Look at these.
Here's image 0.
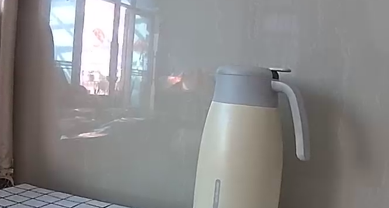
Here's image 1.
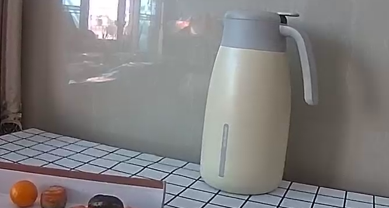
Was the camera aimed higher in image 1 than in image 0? No.
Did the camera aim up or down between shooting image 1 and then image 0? Up.
